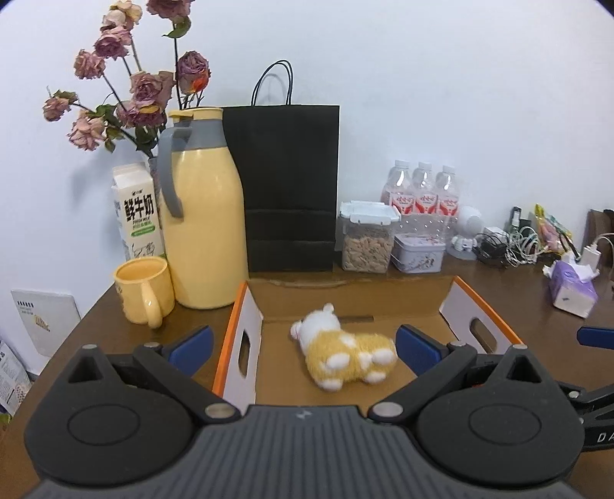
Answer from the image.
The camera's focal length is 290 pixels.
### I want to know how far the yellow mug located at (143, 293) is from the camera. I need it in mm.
357 millimetres

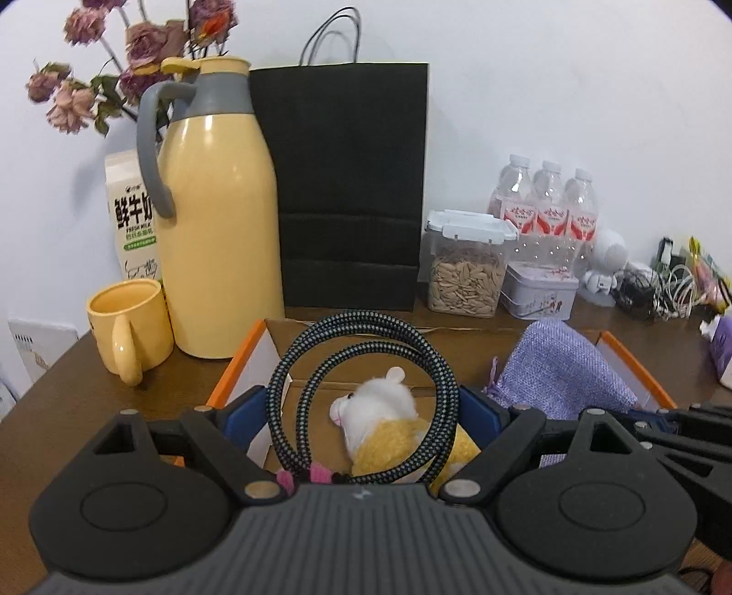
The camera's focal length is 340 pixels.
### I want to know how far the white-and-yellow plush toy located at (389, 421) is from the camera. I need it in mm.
203 millimetres

